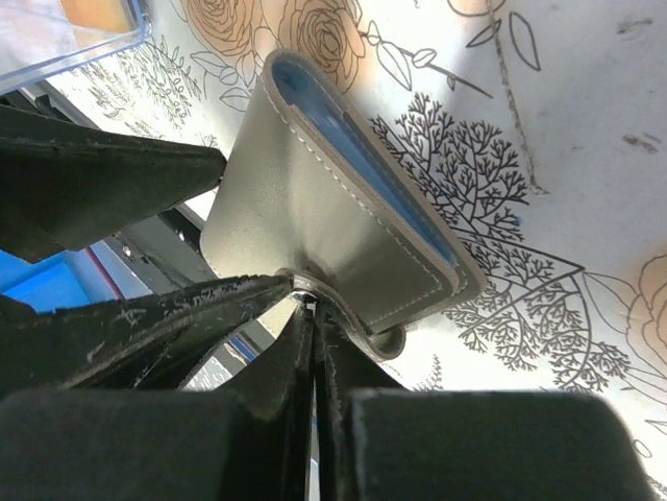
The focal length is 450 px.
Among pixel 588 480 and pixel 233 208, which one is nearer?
pixel 588 480

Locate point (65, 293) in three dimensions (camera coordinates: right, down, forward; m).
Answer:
(-0.400, 0.064, 0.653)

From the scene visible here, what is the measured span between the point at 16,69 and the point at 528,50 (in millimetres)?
143

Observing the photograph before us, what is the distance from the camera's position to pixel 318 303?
0.451ft

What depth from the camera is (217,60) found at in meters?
0.143

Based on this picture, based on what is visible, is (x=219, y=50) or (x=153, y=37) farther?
(x=153, y=37)

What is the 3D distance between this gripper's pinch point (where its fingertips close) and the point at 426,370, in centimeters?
4.4

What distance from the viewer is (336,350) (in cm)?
9.9

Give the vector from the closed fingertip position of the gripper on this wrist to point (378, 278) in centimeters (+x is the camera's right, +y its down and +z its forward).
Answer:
(1.8, -1.3, -3.0)

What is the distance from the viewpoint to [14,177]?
4.58 inches

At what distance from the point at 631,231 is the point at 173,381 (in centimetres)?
12.0

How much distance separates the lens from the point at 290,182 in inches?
4.82

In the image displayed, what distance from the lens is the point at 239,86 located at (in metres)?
0.143

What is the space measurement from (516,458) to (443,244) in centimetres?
8.3

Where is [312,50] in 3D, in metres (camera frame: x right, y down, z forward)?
(-0.006, -0.051, 0.114)

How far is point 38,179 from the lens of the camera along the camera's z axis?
12.0 centimetres

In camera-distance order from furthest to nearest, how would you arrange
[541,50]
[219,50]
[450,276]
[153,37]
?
[153,37]
[219,50]
[450,276]
[541,50]

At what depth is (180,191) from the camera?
152 mm

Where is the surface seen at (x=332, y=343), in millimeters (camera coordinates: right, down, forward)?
(0, 21, 103)

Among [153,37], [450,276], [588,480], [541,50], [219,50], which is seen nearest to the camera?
[588,480]

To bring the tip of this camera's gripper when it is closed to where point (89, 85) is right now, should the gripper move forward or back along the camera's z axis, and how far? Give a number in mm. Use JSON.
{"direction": "forward", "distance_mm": 83}

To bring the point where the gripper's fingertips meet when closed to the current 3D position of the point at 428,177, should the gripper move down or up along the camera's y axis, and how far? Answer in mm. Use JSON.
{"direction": "up", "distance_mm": 38}

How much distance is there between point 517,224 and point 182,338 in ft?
0.285

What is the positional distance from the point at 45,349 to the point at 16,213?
0.063 meters

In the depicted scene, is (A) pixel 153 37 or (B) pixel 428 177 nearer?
(B) pixel 428 177

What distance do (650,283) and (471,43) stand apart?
57 millimetres

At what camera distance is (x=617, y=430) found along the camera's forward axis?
33 mm
